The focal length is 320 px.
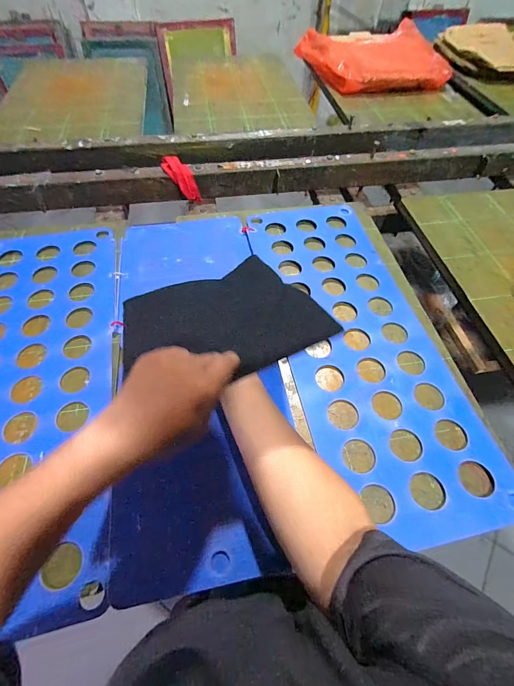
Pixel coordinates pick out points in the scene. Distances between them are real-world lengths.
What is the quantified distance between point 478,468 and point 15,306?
68.6 centimetres

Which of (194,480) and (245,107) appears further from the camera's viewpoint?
(245,107)

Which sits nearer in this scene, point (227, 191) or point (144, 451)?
point (144, 451)

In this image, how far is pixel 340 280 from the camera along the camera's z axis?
0.54 m

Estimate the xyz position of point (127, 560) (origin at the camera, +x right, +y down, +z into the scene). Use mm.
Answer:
(-136, 226, 330)

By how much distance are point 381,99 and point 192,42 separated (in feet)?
5.62

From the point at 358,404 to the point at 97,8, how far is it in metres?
2.60

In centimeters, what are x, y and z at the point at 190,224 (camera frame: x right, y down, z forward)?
(-12.8, -22.5, 60.3)

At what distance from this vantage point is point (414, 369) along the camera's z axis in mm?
450

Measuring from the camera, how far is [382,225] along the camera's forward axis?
738 millimetres

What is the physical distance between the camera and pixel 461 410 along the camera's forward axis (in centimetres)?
41.5

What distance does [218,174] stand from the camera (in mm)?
667

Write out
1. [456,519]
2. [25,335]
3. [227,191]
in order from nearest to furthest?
[456,519] < [25,335] < [227,191]

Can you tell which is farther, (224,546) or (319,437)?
(319,437)

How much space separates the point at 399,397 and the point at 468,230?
16.27 inches

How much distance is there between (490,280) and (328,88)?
0.83m

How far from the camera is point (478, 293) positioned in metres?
0.54

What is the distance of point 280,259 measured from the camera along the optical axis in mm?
565

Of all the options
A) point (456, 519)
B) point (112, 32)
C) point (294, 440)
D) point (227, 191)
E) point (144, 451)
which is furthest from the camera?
point (112, 32)

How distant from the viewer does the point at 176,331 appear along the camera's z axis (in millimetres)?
452

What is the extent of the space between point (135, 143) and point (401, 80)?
2.677 feet

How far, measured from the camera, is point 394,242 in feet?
2.34

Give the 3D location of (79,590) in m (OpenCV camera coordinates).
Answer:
(-0.175, 0.243, 0.311)
